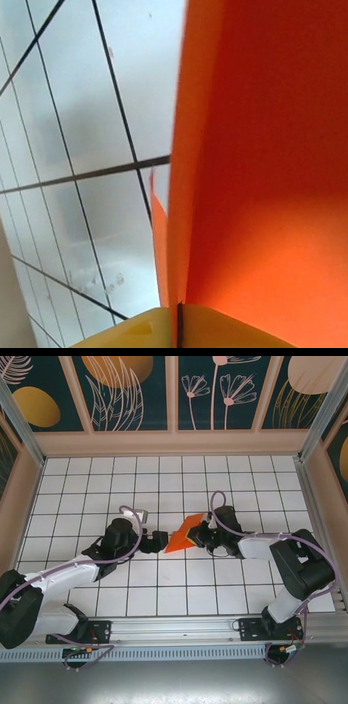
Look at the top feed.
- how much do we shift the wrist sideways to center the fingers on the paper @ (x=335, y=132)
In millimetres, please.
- 40 millimetres right
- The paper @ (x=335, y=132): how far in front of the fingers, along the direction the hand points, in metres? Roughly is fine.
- 0.03 metres
